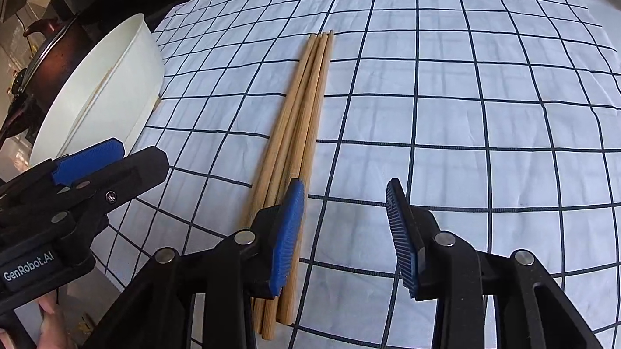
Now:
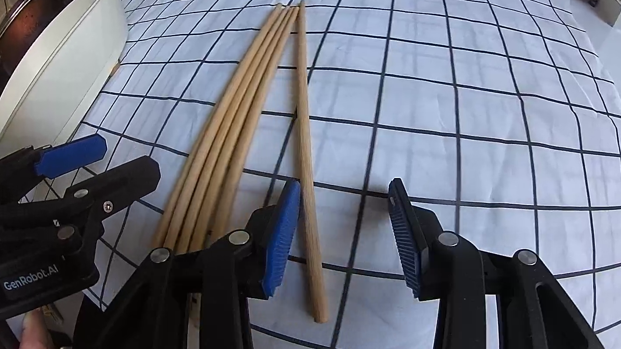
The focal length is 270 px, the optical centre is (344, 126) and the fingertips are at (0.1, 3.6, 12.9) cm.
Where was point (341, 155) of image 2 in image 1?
[384, 175]
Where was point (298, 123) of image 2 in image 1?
[342, 148]
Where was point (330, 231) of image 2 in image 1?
[377, 242]
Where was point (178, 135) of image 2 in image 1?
[231, 165]
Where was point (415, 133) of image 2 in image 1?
[449, 149]
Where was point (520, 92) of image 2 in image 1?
[542, 99]
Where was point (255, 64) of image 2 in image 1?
[298, 94]
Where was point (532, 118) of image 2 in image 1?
[555, 124]
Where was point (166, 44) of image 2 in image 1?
[206, 78]
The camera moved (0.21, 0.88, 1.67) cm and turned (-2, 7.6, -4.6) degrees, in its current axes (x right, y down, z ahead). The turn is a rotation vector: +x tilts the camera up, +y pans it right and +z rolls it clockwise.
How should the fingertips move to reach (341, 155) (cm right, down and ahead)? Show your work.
Match in image 1: (384, 175)
Lens distortion: too large to triangulate
Depth by eye ~ 13.9 cm
Right of the camera = (x - centre x) * depth / focal length = (341 - 344) * 13.9 / 270 = -0.2 cm
Down from the camera = (y - centre y) * depth / focal length = (155 - 126) * 13.9 / 270 = 1.5 cm
From the fingertips = (right, down, depth) - fingertips = (-0.2, 1.5, 13.9) - (0.1, 3.6, 12.9) = (-0.3, -2.1, 1.0) cm
If I closed now, would that point be between the fingertips? maybe
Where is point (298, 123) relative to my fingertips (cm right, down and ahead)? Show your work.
Match in image 1: (342, 148)
Lens distortion: small
Without the rotation = (342, 148) rotated by (2, -7.6, 4.6) degrees = (305, 137)
Disparity in y = 137 - 123 = 14 px
Pixels from centre = 137 - 126 = 11 px
Depth = (focal length * move down - pixels from centre * move ahead) / disparity = (270 * 0.88 - 11 * 1.67) / 14 = (237.6 - 18.37) / 14 = 219.23 / 14 = 15.7 cm
Right of the camera = (x - centre x) * depth / focal length = (298 - 344) * 15.7 / 270 = -2.7 cm
Down from the camera = (y - centre y) * depth / focal length = (123 - 126) * 15.7 / 270 = -0.2 cm
From the fingertips = (right, down, depth) - fingertips = (-2.7, -0.2, 15.7) - (0.1, 3.6, 12.9) = (-2.8, -3.8, 2.8) cm
If I closed now, would that point be between the fingertips? no
